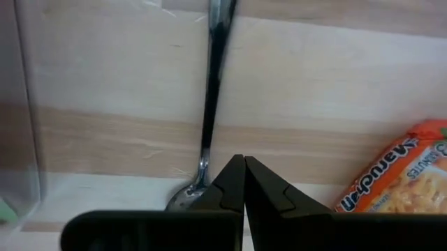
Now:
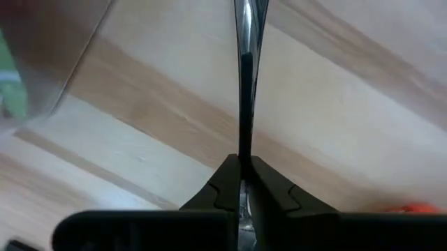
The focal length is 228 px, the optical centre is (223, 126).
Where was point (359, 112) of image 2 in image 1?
[318, 58]
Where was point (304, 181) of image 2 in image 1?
[293, 152]
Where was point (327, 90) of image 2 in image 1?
[273, 51]
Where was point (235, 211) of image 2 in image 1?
on the gripper
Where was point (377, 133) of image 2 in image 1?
[347, 71]
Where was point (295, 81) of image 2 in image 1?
[235, 57]
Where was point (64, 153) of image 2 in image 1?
hidden
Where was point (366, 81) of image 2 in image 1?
[310, 22]
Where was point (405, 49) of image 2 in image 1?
out of view
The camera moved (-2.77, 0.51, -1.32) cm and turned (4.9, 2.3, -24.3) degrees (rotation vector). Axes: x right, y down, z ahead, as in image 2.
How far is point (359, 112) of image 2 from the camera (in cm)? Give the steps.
Same point in image 1: (318, 58)
Lens distortion: small
Without the rotation = (318, 58) rotated by (-4.9, -2.3, 24.3) degrees = (321, 121)
Disparity in x = 321 - 359 = -38 px
Pixels from centre = 321 - 223 = 98 px
Depth = (focal length * move right - pixels from centre * move ahead) / disparity = (228 * (-2.77) - 98 * (-1.32)) / (-38) = (-631.56 - (-129.36)) / (-38) = -502.2 / (-38) = 13.2 cm
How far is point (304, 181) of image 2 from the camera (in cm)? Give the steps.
Same point in image 1: (293, 152)
Lens distortion: small
Without the rotation = (293, 152) rotated by (-4.9, -2.3, 24.3) degrees = (264, 196)
Disparity in x = 264 - 304 = -40 px
Pixels from centre = 264 - 223 = 41 px
Depth = (focal length * move right - pixels from centre * move ahead) / disparity = (228 * (-2.77) - 41 * (-1.32)) / (-40) = (-631.56 - (-54.12)) / (-40) = -577.44 / (-40) = 14.4 cm
